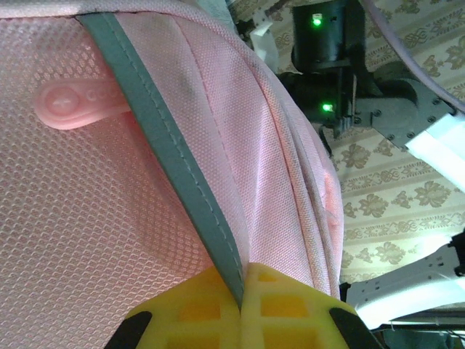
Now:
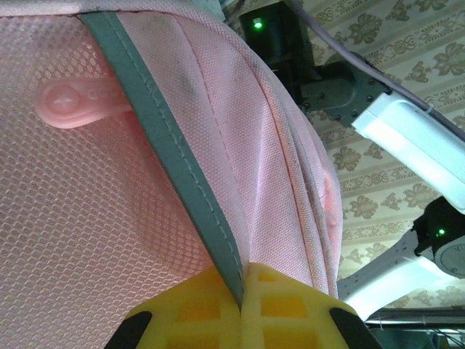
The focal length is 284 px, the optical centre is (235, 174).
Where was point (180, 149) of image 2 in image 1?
moved
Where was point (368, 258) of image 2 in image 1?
[379, 257]
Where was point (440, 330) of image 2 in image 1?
[454, 332]
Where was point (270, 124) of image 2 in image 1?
[270, 124]
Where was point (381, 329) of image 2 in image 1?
[392, 329]
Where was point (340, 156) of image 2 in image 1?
[349, 154]
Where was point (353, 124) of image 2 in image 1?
moved
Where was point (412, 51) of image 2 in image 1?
[423, 44]
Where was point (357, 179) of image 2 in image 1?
[366, 177]
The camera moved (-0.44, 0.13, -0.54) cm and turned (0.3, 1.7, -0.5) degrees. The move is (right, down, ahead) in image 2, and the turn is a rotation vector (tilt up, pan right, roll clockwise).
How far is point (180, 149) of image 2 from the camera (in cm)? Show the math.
Same point in image 1: it moved, so can't triangulate
Depth by eye ≈ 8.1 cm
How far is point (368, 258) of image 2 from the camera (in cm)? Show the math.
Same point in image 1: (379, 257)
Lens distortion: small
With the camera's turn undone = (379, 257) rotated by (-0.3, -1.7, 0.5) degrees = (368, 259)
Disparity in y = 259 − 258 = 1 px, too small to triangulate
Depth by eye ≈ 79.6 cm
